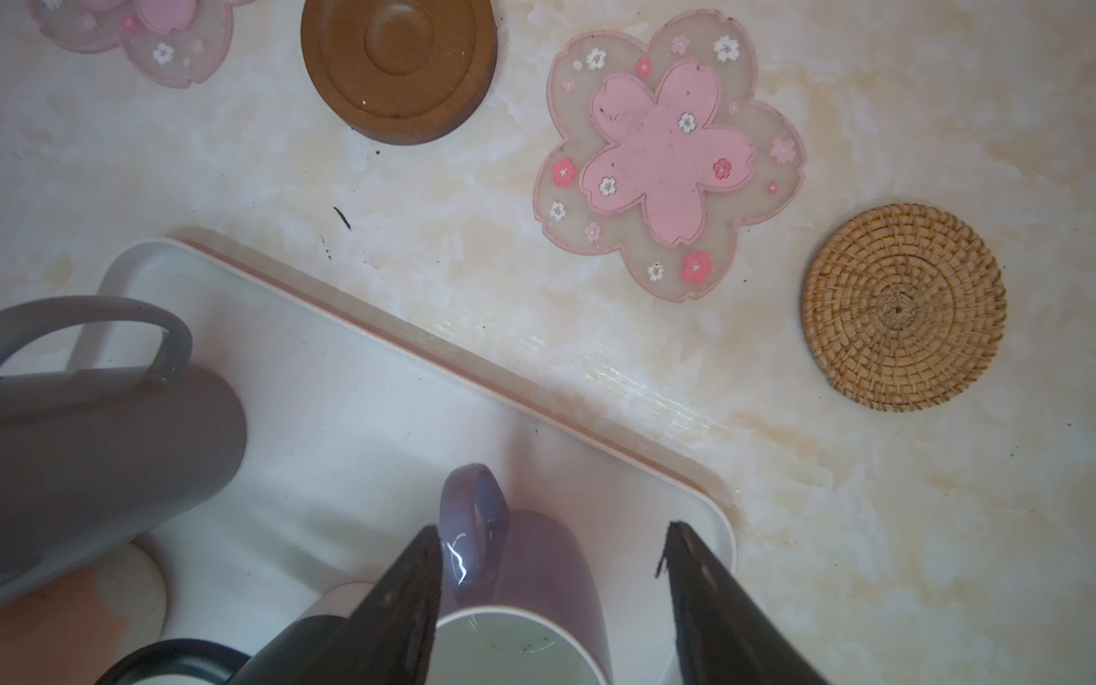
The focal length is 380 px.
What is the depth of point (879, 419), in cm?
21.9
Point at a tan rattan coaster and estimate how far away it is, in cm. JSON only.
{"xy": [903, 289], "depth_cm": 21.5}
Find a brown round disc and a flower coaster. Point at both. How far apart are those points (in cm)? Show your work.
Brown round disc: at (397, 58), depth ≈ 21.8 cm
Flower coaster: at (675, 162), depth ≈ 22.1 cm
Gap across the image ≈ 16.8 cm
Depth gap = 22.1 − 21.8 = 0.3 cm
Distance = √(gap across the image² + depth gap²) = √(16.8² + 0.3²) = 16.8 cm
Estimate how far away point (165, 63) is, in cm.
22.6
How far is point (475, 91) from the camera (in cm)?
21.3
